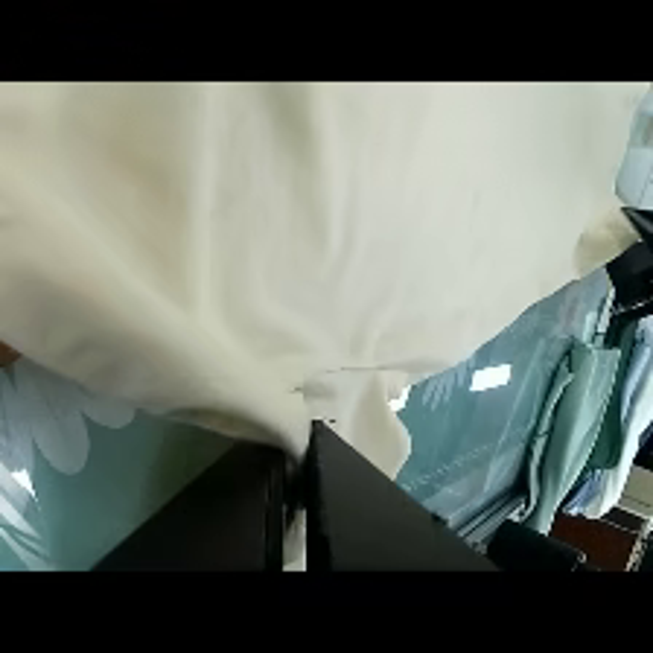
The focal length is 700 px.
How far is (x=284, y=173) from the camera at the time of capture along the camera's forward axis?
9.03 inches

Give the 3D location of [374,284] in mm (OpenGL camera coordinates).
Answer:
(30, 23, -303)

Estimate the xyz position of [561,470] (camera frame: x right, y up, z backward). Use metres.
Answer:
(0.281, -0.146, -0.767)

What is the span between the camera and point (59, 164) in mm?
162

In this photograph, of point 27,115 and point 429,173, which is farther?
point 429,173

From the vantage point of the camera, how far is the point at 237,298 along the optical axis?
0.23 m

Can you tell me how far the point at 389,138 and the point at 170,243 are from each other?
121 millimetres

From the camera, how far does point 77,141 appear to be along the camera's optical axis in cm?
16.4

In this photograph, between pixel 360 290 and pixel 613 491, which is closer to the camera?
pixel 360 290

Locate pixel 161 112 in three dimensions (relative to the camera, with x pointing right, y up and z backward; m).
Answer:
(-0.037, 0.058, -0.180)

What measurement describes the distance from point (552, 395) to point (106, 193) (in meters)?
0.64

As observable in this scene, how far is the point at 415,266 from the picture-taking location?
1.080ft

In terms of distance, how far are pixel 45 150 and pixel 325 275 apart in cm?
13.0

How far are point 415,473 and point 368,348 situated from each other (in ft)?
0.51

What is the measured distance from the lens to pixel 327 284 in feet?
0.89

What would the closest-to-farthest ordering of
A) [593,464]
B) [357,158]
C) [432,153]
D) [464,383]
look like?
1. [357,158]
2. [432,153]
3. [464,383]
4. [593,464]

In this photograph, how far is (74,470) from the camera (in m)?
0.19

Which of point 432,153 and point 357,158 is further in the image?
point 432,153

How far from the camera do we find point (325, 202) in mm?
251

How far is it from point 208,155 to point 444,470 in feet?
1.16

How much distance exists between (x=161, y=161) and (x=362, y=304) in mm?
136

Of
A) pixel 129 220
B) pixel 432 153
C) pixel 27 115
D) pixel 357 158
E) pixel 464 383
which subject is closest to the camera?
pixel 27 115

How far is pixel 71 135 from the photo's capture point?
16.2 centimetres
